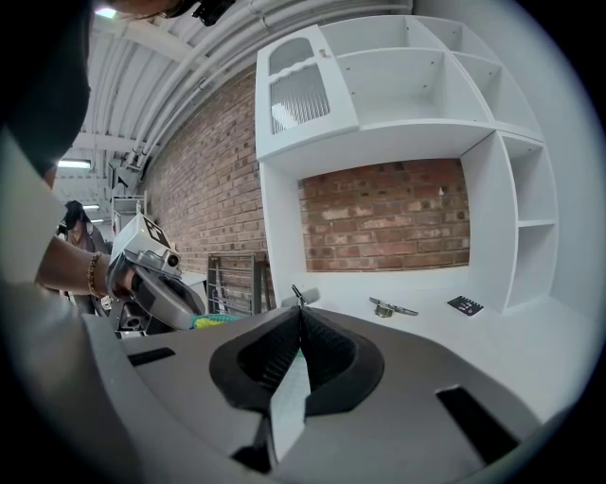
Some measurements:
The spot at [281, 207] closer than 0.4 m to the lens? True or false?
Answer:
false
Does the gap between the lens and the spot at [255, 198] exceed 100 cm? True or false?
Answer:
false
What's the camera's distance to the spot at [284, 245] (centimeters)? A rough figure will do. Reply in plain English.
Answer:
Looking through the camera, the spot at [284, 245] is about 49 cm away.
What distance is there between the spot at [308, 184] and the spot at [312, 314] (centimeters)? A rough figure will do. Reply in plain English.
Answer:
A string stretched from the spot at [308, 184] to the spot at [312, 314] would measure 66 cm.
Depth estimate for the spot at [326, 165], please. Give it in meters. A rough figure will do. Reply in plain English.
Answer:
The distance between the lens and the spot at [326, 165] is 0.50 m.
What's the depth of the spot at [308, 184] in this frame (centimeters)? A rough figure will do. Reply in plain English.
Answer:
Relative to the camera, the spot at [308, 184] sits at a depth of 67 cm.
